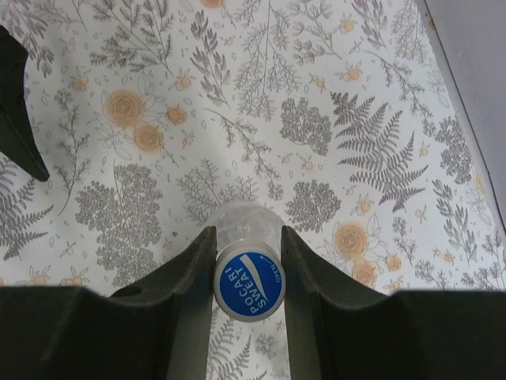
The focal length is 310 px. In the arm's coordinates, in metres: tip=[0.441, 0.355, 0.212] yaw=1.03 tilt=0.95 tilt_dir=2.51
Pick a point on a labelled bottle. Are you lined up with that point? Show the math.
Labelled bottle: at (250, 285)
Going straight down, the gripper lands at: (250, 233)
Gap right in the picture ≈ -0.003 m
Gap up in the picture ≈ -0.018 m
Picture right, in the arm's axes = (cos(yaw), sin(yaw)) = (cos(1.03), sin(1.03)) = (0.515, 0.857)
Picture up, in the arm's axes = (-sin(yaw), cos(yaw)) = (-0.857, 0.515)
Move = gap right × picture right + gap up × picture up = -0.003 × (0.515, 0.857) + (-0.018) × (-0.857, 0.515) = (0.014, -0.012) m
Goal = tip + move = (0.441, 0.355) + (0.014, -0.012) = (0.455, 0.343) m
Distance to move = √(0.014² + (-0.012)²) = 0.018 m
Lined up (within 0.02 m)? 0.018 < 0.02, so yes
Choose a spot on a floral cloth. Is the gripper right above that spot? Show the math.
Floral cloth: at (172, 110)
Going straight down, the gripper lands at: (250, 233)
Gap right in the picture ≈ -0.065 m
Gap up in the picture ≈ 0.123 m
Picture right, in the arm's axes = (cos(yaw), sin(yaw)) = (cos(1.03), sin(1.03)) = (0.515, 0.857)
Picture up, in the arm's axes = (-sin(yaw), cos(yaw)) = (-0.857, 0.515)
Move = gap right × picture right + gap up × picture up = -0.065 × (0.515, 0.857) + 0.123 × (-0.857, 0.515) = (-0.139, 0.008) m
Goal = tip + move = (0.441, 0.355) + (-0.139, 0.008) = (0.302, 0.363) m
Distance to move = √((-0.139)² + 0.008²) = 0.139 m
Lined up (within 0.02 m)? 0.139 ≥ 0.02, so no
